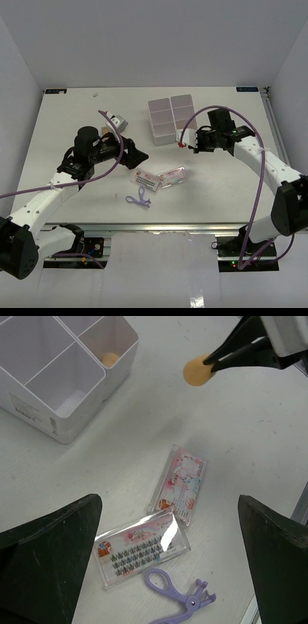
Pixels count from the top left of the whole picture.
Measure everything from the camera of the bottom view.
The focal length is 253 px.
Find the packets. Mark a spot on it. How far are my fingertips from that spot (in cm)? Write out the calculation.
Where the fingertips would meet: pixel (168, 500), depth ~ 14.9 cm
Packets: pixel (142, 551), depth ~ 32.5 cm
Ahead = object depth - fingertip depth = 32.5 - 14.9 = 17.6 cm
Right of the fingertips ~ -3.9 cm
Down from the fingertips ~ 8.6 cm
Distance = sqrt(ahead**2 + right**2 + down**2) = sqrt(17.6**2 + (-3.9)**2 + 8.6**2) = 20.0 cm
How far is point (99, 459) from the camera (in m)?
0.361
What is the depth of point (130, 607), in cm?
30.2
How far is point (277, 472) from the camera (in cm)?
46.3
